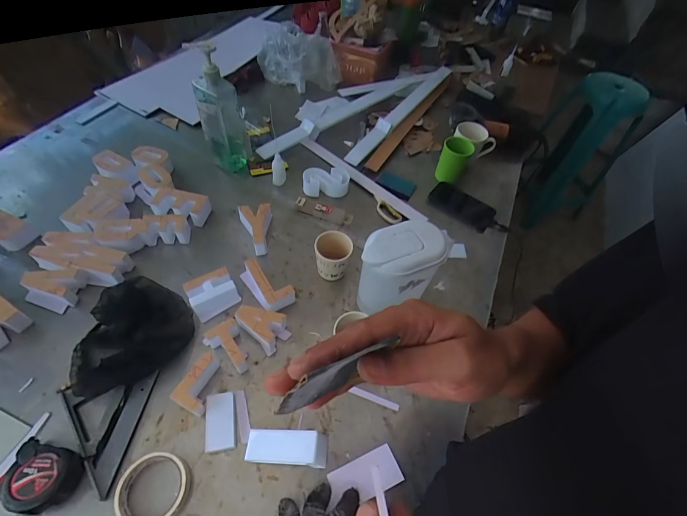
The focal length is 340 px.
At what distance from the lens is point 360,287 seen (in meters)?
0.624

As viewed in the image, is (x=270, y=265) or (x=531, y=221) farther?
(x=531, y=221)

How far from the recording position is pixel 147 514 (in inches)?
18.85

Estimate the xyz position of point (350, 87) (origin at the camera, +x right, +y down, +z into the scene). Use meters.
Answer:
(0.022, -0.535, 1.078)

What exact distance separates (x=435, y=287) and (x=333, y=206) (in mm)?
303

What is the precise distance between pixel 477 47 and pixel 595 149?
0.761m

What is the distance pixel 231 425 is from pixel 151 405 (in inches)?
5.53

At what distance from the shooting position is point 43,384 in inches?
22.58

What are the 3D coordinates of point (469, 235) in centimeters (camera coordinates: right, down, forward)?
(31.0, -5.5, 84.9)

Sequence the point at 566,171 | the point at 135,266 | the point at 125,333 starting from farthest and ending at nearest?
the point at 566,171 > the point at 135,266 > the point at 125,333

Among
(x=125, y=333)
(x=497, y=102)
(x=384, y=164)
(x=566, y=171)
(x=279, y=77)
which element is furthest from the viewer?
(x=566, y=171)

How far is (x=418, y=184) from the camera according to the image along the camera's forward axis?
3.023ft

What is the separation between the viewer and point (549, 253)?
6.360ft

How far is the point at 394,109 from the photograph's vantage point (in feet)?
3.408

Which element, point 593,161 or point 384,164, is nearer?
point 384,164

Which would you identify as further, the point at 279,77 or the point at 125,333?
the point at 279,77

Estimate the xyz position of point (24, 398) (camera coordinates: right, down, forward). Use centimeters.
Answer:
(-51.7, 22.8, 55.8)

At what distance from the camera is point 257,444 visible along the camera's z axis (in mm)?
517

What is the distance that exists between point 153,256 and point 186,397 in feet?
1.153

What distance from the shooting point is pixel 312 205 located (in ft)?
2.751

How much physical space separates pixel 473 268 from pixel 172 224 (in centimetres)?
66.8

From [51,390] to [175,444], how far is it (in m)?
0.239

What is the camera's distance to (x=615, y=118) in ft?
4.745
